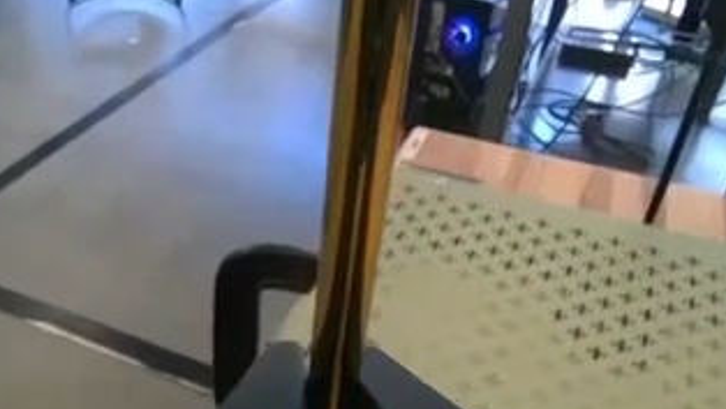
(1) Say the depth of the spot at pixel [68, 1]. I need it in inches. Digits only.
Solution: 138.7
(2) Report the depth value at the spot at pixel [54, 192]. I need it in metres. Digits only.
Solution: 2.086
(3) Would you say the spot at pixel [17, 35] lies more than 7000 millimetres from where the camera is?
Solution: no
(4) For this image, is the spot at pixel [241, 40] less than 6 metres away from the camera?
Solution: yes
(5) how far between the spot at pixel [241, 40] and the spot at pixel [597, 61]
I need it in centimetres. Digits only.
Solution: 141.0
